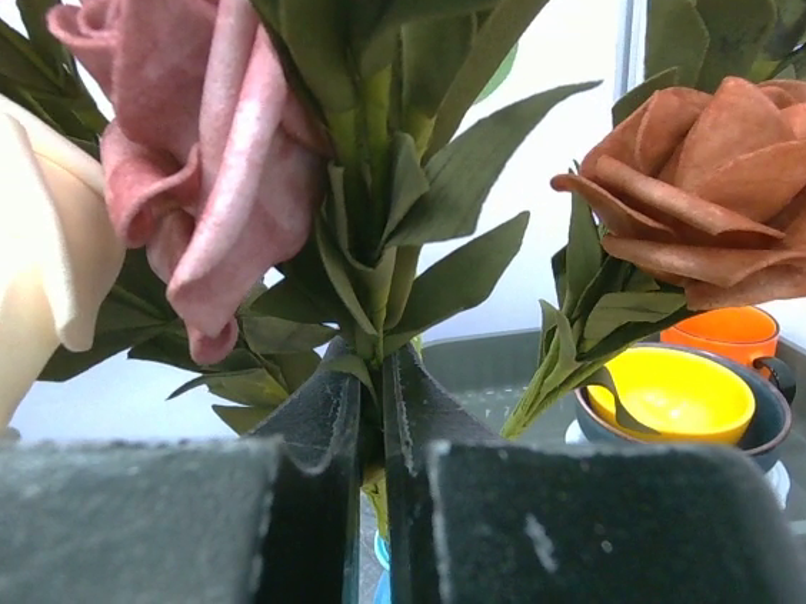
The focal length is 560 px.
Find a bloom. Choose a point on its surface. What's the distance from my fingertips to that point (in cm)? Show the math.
Where the fingertips would meet: at (376, 340), depth ≈ 14.9 cm
Bloom: at (715, 190), depth ≈ 9.6 cm
Forward = object depth - fingertip depth = 9.6 - 14.9 = -5.3 cm
Right of the fingertips ≈ 6.0 cm
Down from the fingertips ≈ -3.3 cm
Straight-line distance = sqrt(forward^2 + right^2 + down^2) = sqrt((-5.3)^2 + 6.0^2 + (-3.3)^2) = 8.7 cm
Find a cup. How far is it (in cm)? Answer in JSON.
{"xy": [739, 333], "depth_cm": 46.3}
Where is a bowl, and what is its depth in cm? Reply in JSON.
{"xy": [682, 396], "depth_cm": 42.5}
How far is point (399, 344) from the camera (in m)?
0.12
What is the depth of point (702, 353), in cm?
44.3
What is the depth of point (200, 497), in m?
0.04
